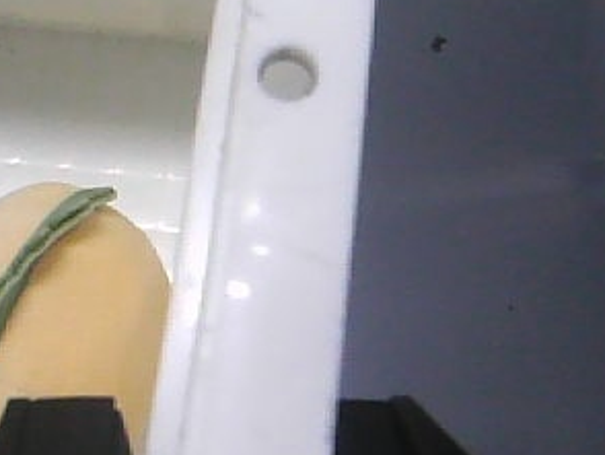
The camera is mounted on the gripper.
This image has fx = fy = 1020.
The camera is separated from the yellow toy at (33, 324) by 25 centimeters.
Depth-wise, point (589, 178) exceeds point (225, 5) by 117 centimeters.
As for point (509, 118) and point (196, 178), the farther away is point (509, 118).
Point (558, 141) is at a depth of 129 centimeters.
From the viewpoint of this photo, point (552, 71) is 133 centimeters away.
